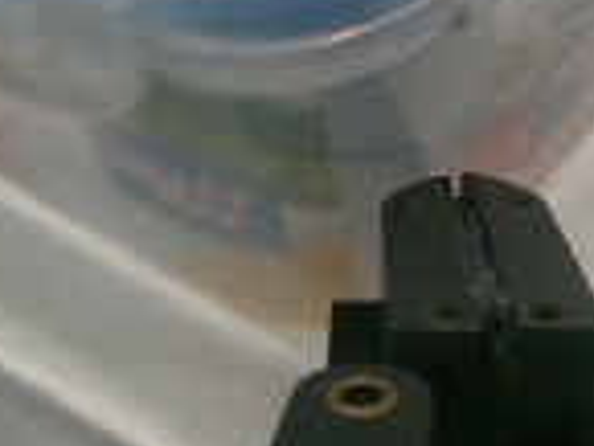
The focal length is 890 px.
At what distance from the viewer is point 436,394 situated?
7.8cm

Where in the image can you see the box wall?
[210,182]

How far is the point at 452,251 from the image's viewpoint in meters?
0.089

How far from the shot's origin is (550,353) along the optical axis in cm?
7.5

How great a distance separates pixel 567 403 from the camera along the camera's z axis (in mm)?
75

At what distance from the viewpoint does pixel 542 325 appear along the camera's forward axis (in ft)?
0.246

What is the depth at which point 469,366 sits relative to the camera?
0.078m
